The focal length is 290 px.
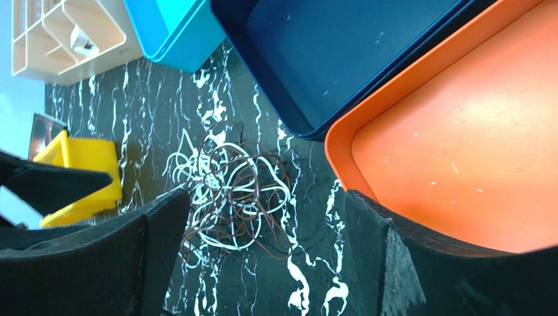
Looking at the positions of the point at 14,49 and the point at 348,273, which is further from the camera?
the point at 14,49

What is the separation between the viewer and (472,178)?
0.653 feet

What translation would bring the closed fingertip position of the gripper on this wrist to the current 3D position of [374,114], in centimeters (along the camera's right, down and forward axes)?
(8.3, -5.4, 7.7)

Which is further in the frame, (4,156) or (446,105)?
(4,156)

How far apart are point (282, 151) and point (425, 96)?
0.453ft

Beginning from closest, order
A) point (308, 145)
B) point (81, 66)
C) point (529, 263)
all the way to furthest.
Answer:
1. point (529, 263)
2. point (308, 145)
3. point (81, 66)

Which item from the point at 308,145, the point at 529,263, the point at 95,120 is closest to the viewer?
the point at 529,263

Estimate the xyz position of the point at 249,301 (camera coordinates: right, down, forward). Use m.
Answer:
(-0.034, 0.157, 0.316)

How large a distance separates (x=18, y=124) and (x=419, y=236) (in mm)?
899

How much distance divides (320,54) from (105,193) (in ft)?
1.299

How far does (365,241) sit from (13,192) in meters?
0.333

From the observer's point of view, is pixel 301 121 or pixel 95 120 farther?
pixel 95 120

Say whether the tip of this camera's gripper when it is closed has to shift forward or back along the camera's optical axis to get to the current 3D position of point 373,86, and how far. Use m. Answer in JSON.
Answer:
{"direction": "forward", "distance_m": 0.040}

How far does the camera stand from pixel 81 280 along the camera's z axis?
0.220 feet

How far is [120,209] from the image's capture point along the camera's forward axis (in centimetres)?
47.8

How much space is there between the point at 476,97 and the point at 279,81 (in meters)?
0.170

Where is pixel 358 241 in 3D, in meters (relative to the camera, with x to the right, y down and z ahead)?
(0.034, 0.035, 0.123)

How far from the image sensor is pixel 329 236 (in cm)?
26.2

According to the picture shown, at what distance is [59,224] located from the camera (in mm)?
487

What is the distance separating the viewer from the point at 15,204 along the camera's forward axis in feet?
2.231

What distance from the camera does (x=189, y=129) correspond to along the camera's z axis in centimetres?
37.7

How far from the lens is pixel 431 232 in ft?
0.293

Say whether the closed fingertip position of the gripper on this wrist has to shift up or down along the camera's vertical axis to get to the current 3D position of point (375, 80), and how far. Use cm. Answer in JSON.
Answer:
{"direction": "up", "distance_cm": 7.0}

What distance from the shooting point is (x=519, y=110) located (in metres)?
0.184

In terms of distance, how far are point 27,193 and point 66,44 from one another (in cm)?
30.9

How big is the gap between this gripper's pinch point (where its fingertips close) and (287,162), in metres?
0.142

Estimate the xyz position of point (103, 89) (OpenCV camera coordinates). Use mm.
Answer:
(-321, -131, 516)
